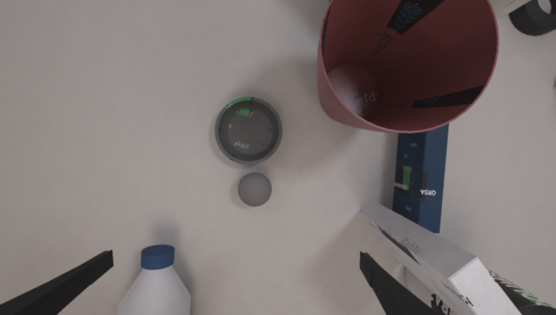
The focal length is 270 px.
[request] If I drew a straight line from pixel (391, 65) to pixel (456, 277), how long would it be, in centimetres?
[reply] approximately 18cm
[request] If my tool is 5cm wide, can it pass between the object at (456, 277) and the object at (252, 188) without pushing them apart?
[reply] yes
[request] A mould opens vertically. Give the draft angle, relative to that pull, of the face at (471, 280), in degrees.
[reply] approximately 90°
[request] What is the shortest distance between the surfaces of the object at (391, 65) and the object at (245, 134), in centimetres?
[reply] approximately 4cm
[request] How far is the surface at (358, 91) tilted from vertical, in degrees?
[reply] approximately 90°
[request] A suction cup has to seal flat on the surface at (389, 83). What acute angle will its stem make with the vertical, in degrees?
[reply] approximately 80°
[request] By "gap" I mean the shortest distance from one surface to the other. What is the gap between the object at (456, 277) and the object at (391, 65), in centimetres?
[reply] approximately 7cm
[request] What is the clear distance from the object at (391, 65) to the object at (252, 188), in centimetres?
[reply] approximately 9cm
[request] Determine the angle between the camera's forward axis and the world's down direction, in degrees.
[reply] approximately 2°
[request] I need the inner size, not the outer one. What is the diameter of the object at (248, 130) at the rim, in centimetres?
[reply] approximately 6cm
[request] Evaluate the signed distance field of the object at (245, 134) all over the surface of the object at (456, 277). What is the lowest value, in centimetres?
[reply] approximately 11cm
